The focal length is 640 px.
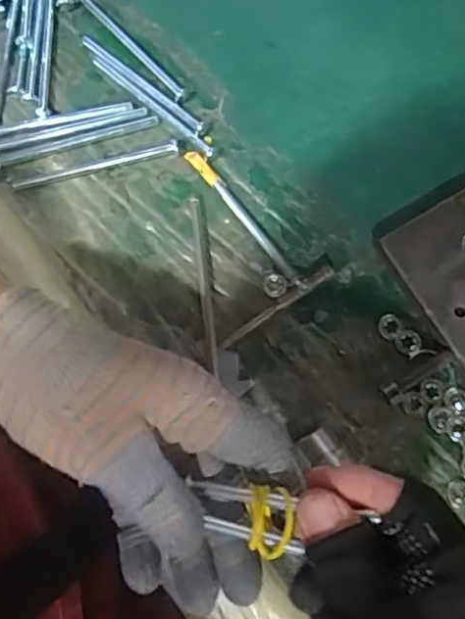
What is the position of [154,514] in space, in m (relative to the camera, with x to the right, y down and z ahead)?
(-0.030, 0.078, 0.250)

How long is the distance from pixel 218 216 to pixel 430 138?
0.137m

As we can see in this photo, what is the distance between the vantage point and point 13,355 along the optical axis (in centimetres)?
24.5

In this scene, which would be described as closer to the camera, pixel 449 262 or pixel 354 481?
pixel 354 481

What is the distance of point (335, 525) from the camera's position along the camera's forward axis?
0.245 m

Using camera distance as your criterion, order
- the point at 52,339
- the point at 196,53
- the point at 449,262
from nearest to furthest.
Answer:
the point at 52,339 → the point at 449,262 → the point at 196,53

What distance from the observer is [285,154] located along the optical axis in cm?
38.5

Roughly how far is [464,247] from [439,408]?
0.090m

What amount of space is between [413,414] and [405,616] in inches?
5.56

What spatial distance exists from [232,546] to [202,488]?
1.06 inches

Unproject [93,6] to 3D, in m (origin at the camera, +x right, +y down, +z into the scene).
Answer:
(-0.090, -0.197, 0.402)

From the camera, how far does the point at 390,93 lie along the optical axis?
0.394 metres

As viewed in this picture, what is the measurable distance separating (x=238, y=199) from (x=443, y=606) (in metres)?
0.234

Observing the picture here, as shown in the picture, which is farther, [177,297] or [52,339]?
[177,297]

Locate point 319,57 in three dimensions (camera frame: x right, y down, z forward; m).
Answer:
(0.056, -0.162, 0.403)

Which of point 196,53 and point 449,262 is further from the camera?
point 196,53

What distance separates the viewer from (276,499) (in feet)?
0.871

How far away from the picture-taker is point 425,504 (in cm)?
24.3

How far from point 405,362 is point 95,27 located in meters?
0.282

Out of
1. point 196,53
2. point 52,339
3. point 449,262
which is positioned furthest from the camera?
point 196,53

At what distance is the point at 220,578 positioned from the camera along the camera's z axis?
27.5 cm

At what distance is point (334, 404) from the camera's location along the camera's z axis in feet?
1.157

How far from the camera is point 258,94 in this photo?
1.288 ft
